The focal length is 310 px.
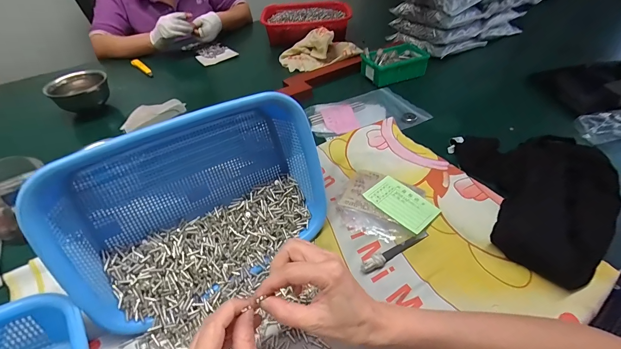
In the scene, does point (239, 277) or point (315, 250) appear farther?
point (239, 277)

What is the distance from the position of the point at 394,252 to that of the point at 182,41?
88.7 centimetres

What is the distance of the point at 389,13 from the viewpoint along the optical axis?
867mm

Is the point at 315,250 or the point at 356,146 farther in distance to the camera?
the point at 356,146

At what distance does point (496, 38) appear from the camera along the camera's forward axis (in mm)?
877

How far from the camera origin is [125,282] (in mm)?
344

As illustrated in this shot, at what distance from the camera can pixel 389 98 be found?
2.228 feet

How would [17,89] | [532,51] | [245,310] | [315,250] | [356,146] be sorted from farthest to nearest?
1. [17,89]
2. [532,51]
3. [356,146]
4. [315,250]
5. [245,310]

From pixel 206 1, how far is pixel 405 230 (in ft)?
3.52

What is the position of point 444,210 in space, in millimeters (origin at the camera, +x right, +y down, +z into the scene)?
(194, 53, 443)

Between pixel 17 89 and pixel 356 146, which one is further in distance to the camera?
pixel 17 89

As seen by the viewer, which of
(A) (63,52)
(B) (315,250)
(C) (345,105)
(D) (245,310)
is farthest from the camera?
(A) (63,52)

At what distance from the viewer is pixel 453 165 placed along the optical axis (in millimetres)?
508

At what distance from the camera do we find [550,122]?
2.167ft

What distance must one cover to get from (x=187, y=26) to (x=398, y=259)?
0.86m

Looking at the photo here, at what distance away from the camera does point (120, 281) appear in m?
0.34

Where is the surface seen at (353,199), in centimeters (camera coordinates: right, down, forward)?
(6.3, 3.6, 44.6)

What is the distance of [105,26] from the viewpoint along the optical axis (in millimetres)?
968

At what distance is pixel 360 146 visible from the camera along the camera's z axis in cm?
55.9

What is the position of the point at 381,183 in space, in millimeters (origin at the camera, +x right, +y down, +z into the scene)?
(108, 14, 464)

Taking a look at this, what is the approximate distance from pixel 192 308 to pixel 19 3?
3.901 ft

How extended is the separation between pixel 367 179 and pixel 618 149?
17.75 inches

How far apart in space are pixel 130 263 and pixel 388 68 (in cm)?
62.2
